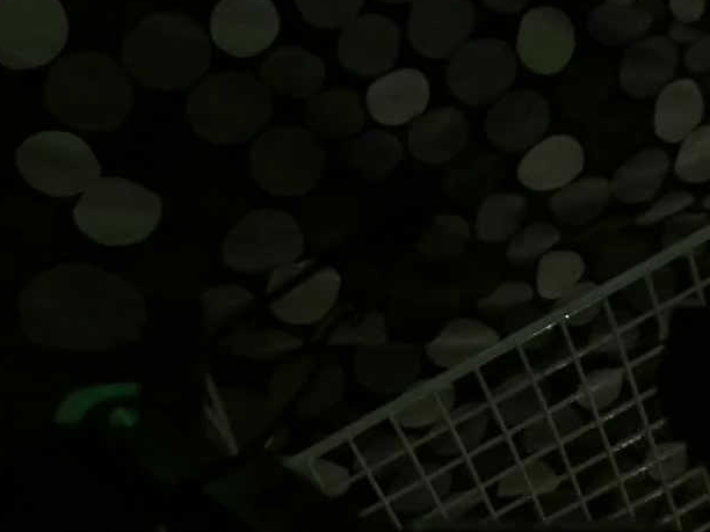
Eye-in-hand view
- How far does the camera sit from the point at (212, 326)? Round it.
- That's 59 cm.
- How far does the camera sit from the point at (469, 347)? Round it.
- That's 67 cm.
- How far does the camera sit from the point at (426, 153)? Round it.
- That's 59 cm.
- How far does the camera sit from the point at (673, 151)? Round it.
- That's 65 cm.
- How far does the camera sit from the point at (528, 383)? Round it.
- That's 70 cm.
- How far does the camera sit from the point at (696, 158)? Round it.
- That's 66 cm.
